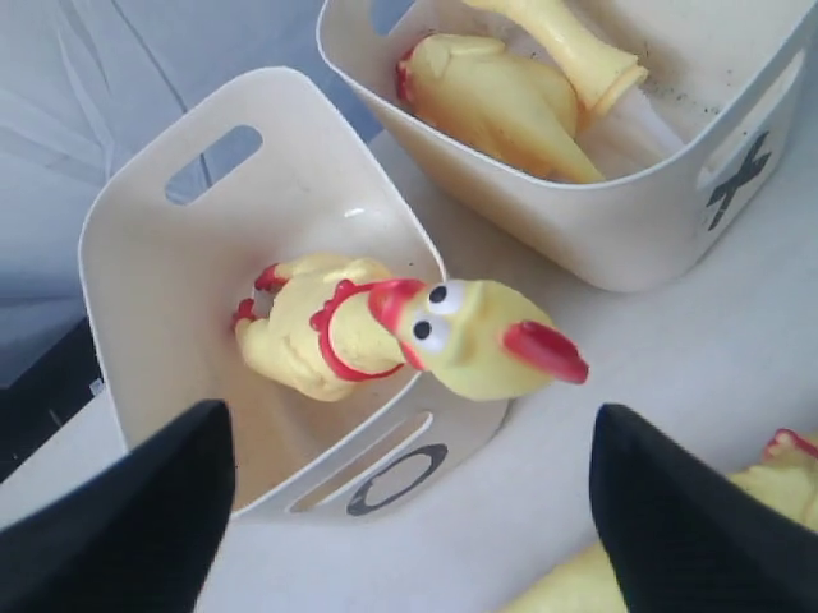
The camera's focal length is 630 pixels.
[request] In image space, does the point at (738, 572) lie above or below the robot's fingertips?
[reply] The point at (738, 572) appears below the robot's fingertips in the picture.
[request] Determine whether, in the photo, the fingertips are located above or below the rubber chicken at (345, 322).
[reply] In the photo, the fingertips are below the rubber chicken at (345, 322).
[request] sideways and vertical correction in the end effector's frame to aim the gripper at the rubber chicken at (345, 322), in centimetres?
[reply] The gripper should go 2.9 centimetres to the left and 4.6 centimetres down.
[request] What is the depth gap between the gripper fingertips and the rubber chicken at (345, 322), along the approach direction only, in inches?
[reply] 6.1 inches forward.
